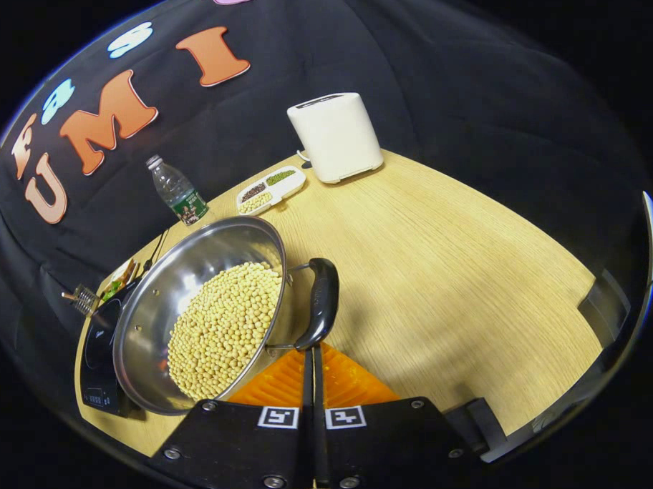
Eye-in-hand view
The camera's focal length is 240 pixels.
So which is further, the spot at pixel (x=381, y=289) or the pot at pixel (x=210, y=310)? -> The pot at pixel (x=210, y=310).
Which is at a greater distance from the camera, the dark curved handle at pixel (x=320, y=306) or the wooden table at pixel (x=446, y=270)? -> The wooden table.
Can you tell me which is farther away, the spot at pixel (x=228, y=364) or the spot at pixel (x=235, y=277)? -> The spot at pixel (x=235, y=277).
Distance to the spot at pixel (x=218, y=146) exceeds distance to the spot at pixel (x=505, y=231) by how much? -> 432 mm.
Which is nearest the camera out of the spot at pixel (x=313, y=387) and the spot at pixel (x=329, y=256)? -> The spot at pixel (x=313, y=387).
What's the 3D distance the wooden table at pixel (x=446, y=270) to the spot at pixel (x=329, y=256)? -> 136 mm.
